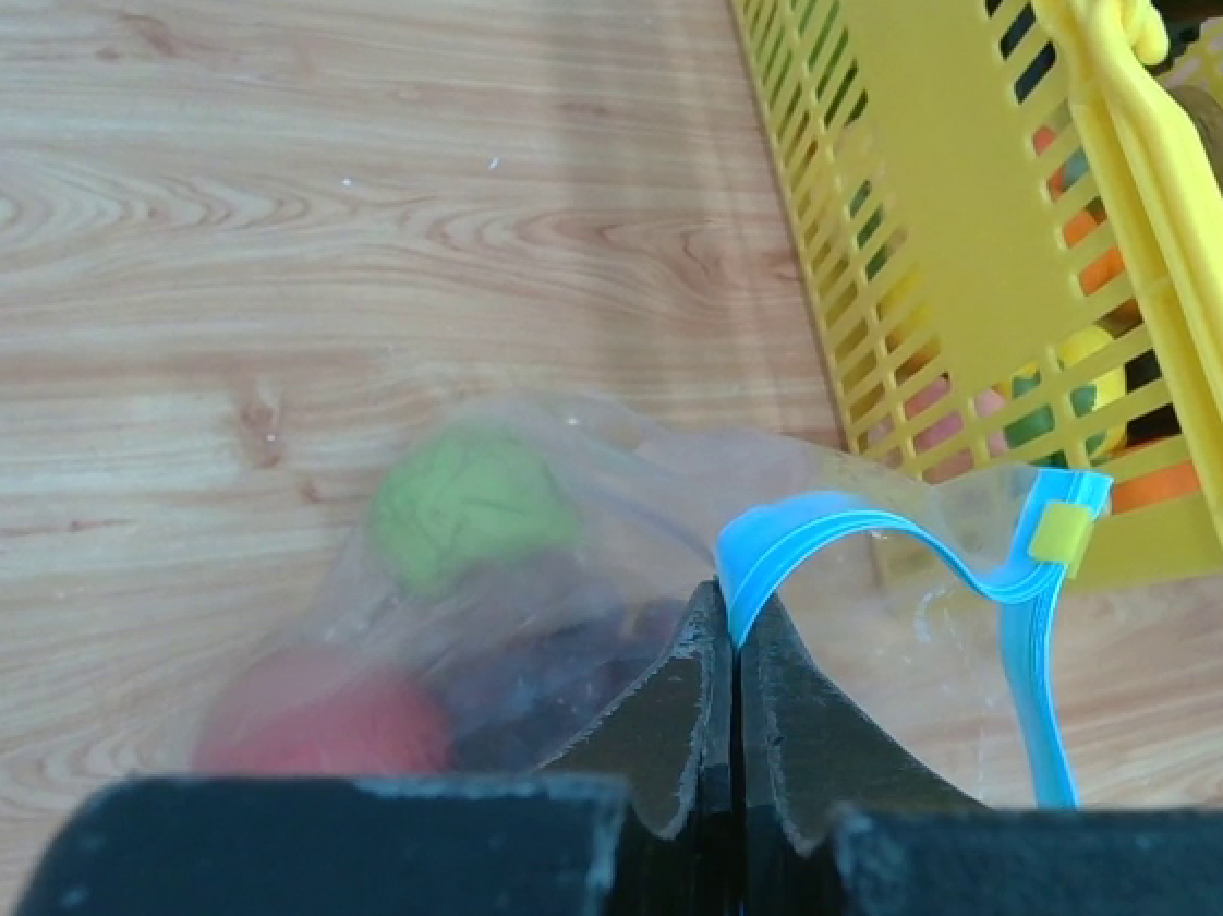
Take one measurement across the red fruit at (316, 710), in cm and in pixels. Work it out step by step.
Actual span: about 7.7 cm
Endpoints: (212, 710), (441, 710)
Span in the image = 441 - 212 = 229 px
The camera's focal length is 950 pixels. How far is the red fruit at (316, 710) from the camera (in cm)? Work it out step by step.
Depth = focal length * actual span / span in the image = 950 * 7.7 / 229 = 31.9 cm
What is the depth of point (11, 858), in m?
0.296
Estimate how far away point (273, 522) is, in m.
0.351
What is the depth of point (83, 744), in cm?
31.1
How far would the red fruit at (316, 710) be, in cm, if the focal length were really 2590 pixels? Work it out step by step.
Depth = focal length * actual span / span in the image = 2590 * 7.7 / 229 = 87.1 cm
